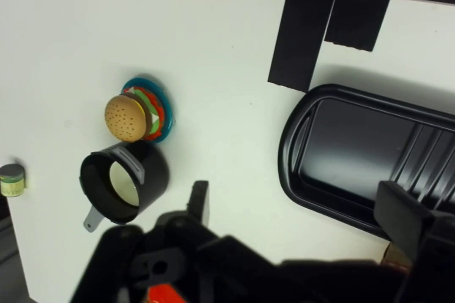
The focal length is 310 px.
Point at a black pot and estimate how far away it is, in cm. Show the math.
Pixel: (154, 171)
Opposite edges: (83, 192), (169, 172)
Size in pixels = sqrt((169 - 83)**2 + (192 - 172)**2) = 88 px
Actual size ~ 13.4 cm
Distance = focal length * actual size / size in pixels = 310 * 13.4 / 88 = 47.2 cm
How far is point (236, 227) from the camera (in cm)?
48.4
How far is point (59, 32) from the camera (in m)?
0.501
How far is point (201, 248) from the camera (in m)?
0.094
